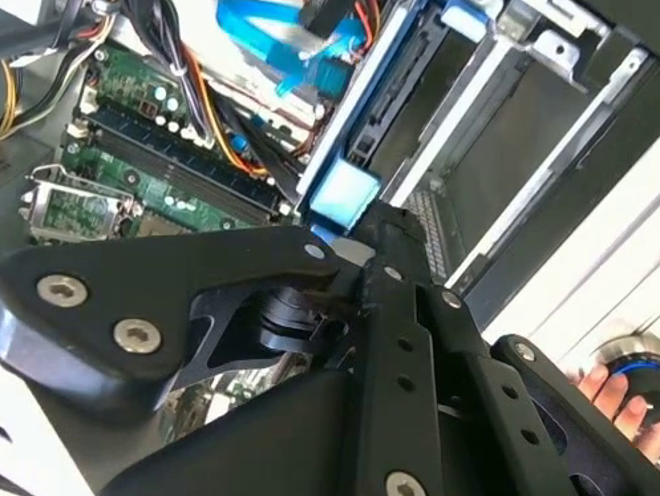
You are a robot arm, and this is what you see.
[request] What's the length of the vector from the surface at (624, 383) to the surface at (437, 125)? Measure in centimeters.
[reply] 33.7 centimeters
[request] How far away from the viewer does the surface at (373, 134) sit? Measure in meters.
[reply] 0.219 meters
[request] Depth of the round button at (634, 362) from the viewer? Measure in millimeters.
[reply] 433 millimeters
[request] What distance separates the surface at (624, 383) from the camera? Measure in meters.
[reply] 0.427 meters
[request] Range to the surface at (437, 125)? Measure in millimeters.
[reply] 216 millimeters
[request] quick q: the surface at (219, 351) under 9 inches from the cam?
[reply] yes
